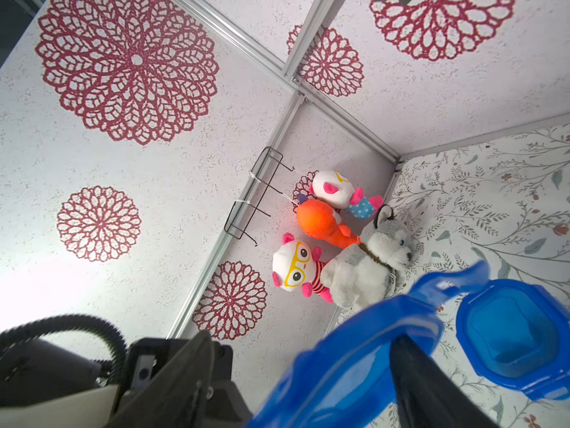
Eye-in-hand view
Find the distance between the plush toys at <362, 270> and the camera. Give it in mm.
Around 516 millimetres.

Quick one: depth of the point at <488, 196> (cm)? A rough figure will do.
Around 41 centimetres.

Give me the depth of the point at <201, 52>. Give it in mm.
Around 635 millimetres.

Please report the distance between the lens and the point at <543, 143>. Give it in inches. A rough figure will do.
Around 14 inches.

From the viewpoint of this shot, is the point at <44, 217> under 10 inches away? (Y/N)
N.

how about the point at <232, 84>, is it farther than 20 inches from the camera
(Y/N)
Y.

